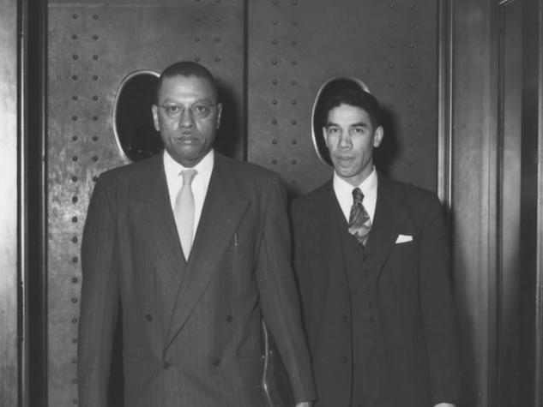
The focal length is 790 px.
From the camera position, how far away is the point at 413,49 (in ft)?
12.9

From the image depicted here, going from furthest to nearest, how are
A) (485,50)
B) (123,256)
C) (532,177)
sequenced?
1. (485,50)
2. (532,177)
3. (123,256)

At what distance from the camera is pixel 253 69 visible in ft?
12.5

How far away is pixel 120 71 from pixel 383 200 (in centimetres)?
152

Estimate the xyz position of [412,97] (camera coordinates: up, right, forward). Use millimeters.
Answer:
(529, 700, 3939)

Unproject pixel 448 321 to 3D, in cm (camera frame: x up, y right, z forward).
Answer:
(-43, 64, 288)

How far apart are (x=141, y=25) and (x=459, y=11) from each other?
61.0 inches

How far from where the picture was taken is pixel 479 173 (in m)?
3.87

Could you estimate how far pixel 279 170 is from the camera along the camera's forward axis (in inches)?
152

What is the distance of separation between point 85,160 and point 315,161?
111cm

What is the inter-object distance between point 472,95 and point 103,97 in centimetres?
179

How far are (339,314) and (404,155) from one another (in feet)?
4.44

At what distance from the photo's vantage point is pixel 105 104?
148 inches

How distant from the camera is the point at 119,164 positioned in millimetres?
3805

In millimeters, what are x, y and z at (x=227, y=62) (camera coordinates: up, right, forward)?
(688, -213, 3831)

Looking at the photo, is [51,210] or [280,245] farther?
[51,210]

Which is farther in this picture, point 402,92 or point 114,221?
point 402,92

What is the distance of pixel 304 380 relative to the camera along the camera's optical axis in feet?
8.72

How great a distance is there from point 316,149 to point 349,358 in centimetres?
135

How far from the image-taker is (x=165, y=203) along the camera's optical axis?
2628 mm

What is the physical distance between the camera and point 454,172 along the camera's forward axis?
391cm

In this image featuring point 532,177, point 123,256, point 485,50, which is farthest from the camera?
point 485,50

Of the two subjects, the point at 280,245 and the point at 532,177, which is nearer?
the point at 280,245
